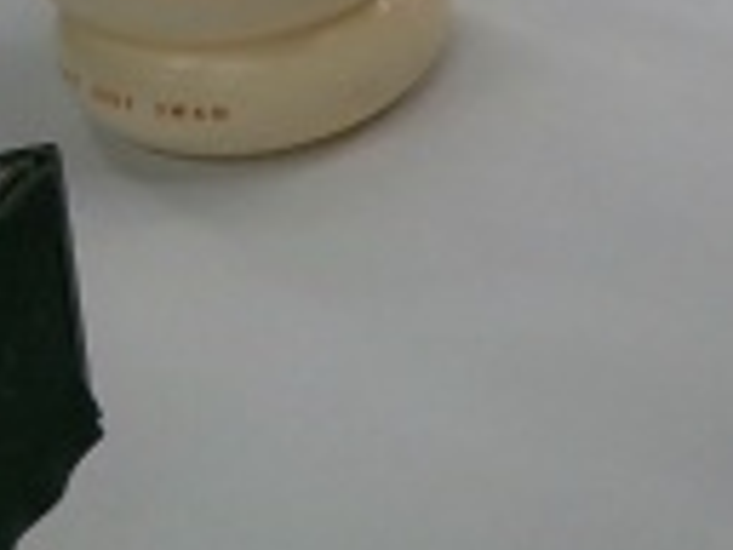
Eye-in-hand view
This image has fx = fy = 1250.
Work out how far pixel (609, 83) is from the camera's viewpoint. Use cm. 31.7 centimetres.
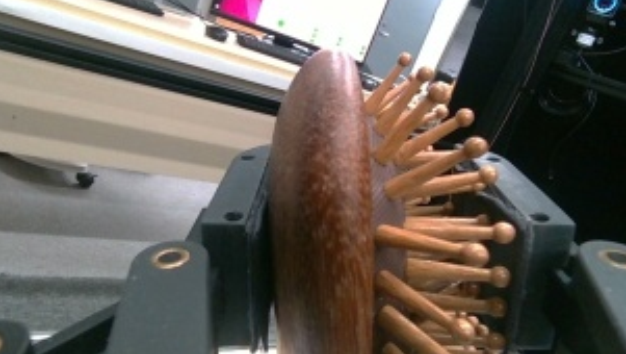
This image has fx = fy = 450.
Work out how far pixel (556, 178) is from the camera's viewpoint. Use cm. 132.8 centimetres.
